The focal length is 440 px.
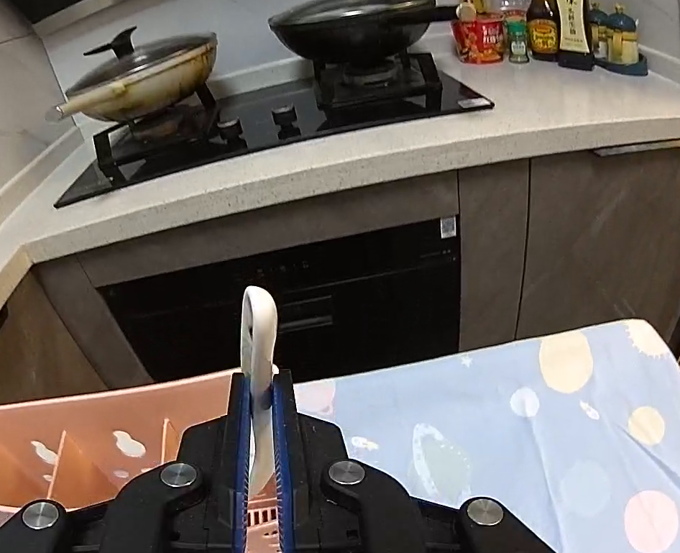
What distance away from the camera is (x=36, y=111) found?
2.723 ft

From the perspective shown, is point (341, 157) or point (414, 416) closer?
point (414, 416)

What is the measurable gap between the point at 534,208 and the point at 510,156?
11.4 cm

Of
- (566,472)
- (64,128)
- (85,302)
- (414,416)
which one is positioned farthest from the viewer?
(64,128)

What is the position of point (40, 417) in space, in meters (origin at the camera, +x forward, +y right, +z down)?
(0.188, -0.155, 0.076)

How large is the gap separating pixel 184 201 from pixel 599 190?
65.0 centimetres

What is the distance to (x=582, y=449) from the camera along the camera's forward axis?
0.272m

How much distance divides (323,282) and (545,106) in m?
0.466

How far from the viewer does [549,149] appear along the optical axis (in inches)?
22.79

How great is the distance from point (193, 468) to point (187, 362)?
76.2cm

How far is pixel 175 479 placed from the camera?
0.071 metres

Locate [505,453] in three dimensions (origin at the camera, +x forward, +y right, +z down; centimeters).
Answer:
(28.3, 12.1, 12.2)

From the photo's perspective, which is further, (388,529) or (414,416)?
(414,416)

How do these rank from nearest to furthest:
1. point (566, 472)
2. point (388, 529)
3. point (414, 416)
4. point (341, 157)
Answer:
point (388, 529) → point (566, 472) → point (414, 416) → point (341, 157)

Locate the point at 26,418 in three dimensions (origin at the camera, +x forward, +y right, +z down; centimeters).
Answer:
(18.7, -16.5, 7.8)

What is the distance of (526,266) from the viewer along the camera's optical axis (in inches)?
28.30

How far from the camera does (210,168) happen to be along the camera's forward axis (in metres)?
0.635

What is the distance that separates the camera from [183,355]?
2.533ft

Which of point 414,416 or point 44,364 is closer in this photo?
point 414,416

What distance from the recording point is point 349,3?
2.172 feet

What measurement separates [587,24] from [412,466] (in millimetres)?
933

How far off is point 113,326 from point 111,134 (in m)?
0.425

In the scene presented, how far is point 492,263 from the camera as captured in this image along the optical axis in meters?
0.709
